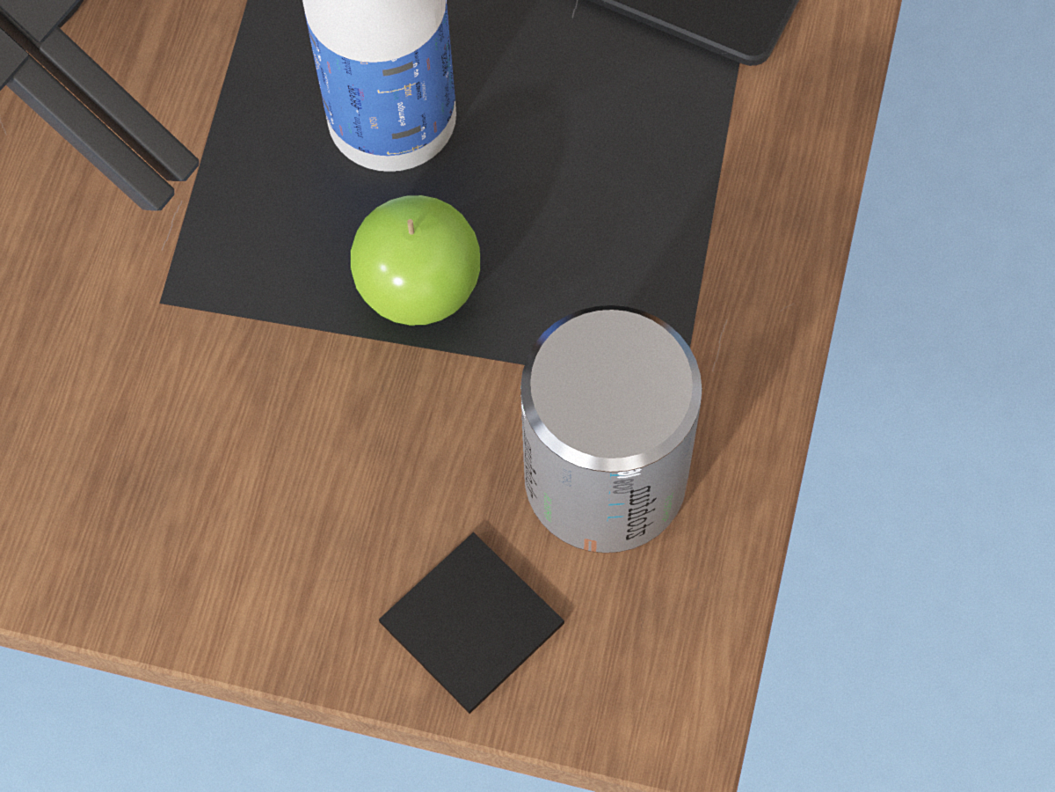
How far back from the lens is the tile at (471,622), in m? No need to be exact. Reply in plain English.
Answer:
Around 0.89 m.
How far back from the lens is the can at (608,427), in m? No need to be exact. Reply in plain English.
Answer:
Around 0.81 m.
How far back from the lens is pixel (994,106), in m? No need to be exact. Reply in plain English.
Answer:
Around 1.69 m.
How far back from the lens is pixel (69,151), in m? No need to be exact. Reply in plain English.
Answer:
Around 0.99 m.
How far back from the lens is pixel (627,405), in m? No need to be exact. Reply in plain English.
Answer:
Around 0.81 m.
How far back from the lens is pixel (491,206), in m? No need to be exact. Reply in plain English.
Answer:
Around 0.97 m.
Of pixel (556,509) and pixel (898,609), which has the smaller depth? Reply in plain English.
Answer:
Pixel (556,509) is in front.
